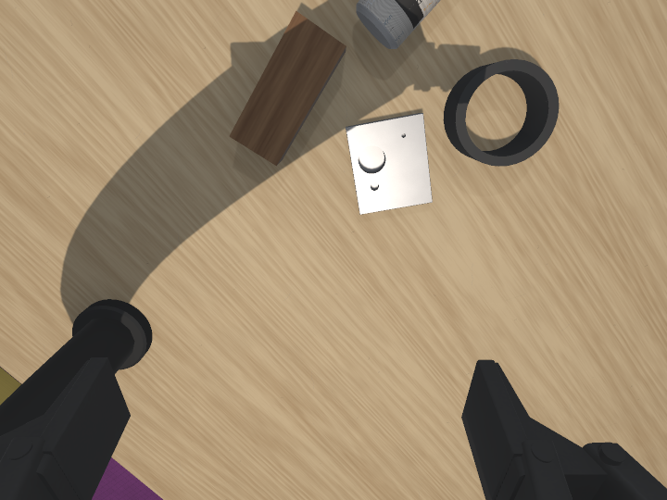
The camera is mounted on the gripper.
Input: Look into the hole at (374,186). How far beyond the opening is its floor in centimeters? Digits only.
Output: 0.9
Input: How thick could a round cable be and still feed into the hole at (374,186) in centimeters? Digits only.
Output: 0.9
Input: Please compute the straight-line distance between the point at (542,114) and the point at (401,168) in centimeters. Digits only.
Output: 14.1
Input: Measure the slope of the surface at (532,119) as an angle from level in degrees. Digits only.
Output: 90
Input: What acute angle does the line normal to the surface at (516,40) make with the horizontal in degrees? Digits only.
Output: 90
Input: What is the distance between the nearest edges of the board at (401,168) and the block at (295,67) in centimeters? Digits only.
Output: 3.9
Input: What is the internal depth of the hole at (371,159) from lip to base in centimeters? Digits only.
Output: 1.5
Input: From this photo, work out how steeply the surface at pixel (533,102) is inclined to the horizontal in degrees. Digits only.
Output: 90
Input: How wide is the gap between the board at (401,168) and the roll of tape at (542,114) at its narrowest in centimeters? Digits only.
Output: 2.3
